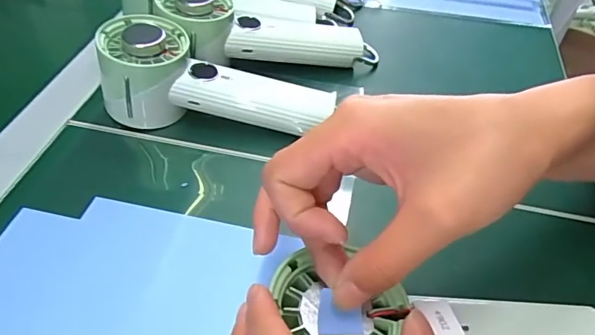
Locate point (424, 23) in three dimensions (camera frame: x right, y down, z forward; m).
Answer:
(0.131, -0.149, 0.492)

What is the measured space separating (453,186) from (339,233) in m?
0.049

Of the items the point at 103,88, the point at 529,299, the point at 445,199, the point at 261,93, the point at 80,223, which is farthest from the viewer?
the point at 103,88

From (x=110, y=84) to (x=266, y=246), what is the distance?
0.227 metres

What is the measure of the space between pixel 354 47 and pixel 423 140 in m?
0.248

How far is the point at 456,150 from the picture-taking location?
0.589 feet

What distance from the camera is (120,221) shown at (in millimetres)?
310

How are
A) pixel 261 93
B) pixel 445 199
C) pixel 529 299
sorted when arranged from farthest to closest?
1. pixel 261 93
2. pixel 529 299
3. pixel 445 199

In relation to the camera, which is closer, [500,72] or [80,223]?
[80,223]

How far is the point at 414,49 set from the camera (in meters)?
0.460

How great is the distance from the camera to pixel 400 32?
477mm

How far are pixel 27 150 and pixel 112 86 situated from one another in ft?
0.263

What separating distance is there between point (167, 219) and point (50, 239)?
71mm

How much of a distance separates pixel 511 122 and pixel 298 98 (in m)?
0.191

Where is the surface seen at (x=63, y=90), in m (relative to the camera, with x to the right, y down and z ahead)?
(-0.191, -0.063, 0.391)

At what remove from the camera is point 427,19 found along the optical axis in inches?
19.56

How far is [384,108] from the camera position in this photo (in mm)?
187

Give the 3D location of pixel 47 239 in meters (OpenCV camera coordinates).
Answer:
(-0.155, 0.045, 0.298)

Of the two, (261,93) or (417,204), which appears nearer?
(417,204)

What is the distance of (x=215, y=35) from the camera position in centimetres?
37.0

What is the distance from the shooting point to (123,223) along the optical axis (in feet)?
1.015

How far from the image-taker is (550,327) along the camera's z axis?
0.789 feet
